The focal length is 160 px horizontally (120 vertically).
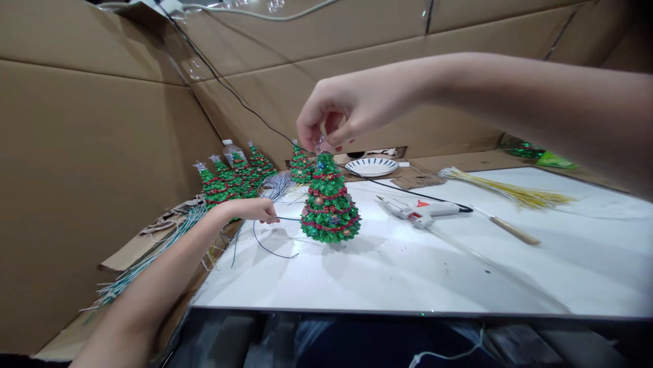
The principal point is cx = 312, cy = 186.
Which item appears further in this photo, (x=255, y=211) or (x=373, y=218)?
(x=373, y=218)

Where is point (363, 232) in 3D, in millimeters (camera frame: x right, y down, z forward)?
(104, 123, 327)

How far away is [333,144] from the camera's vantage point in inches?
6.52

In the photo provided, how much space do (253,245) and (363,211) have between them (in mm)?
266

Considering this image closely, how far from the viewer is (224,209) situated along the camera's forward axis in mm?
250

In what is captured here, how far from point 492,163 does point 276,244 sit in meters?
0.709

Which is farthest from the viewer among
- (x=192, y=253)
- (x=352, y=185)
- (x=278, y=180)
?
(x=278, y=180)

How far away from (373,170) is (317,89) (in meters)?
0.504

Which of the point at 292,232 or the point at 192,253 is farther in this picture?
the point at 292,232

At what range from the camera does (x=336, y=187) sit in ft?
0.681

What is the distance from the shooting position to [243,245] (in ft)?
1.126

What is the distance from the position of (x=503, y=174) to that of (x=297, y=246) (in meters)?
0.710

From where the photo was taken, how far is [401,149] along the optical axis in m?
0.634

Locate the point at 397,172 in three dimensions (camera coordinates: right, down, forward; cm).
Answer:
(29.2, -6.7, 55.0)

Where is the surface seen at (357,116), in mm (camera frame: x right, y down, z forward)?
(35, -73, 125)

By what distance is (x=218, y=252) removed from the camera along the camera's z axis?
332 millimetres

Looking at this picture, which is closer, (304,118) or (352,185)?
(304,118)

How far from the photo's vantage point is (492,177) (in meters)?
0.510

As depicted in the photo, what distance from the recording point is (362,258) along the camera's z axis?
0.271 meters

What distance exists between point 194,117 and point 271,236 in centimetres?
57.7

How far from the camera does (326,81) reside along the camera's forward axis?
12.3cm

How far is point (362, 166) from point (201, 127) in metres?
0.608

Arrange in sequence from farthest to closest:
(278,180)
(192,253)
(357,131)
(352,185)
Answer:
(278,180) > (352,185) > (192,253) > (357,131)
